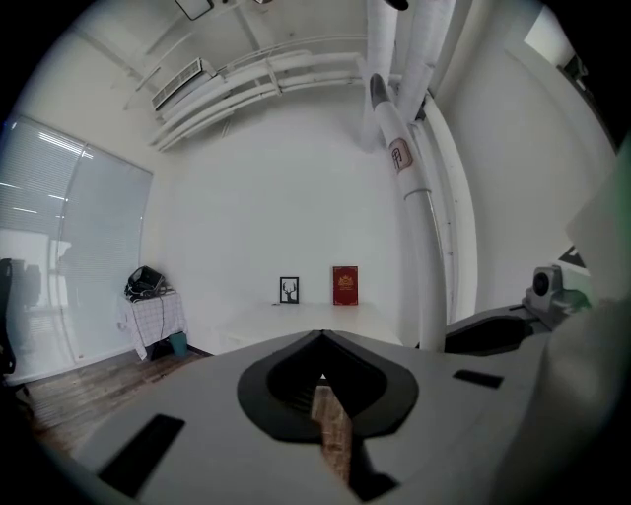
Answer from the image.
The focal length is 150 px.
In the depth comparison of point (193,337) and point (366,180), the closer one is point (366,180).
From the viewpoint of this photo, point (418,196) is 0.088m away.
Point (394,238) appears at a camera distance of 1.017m.
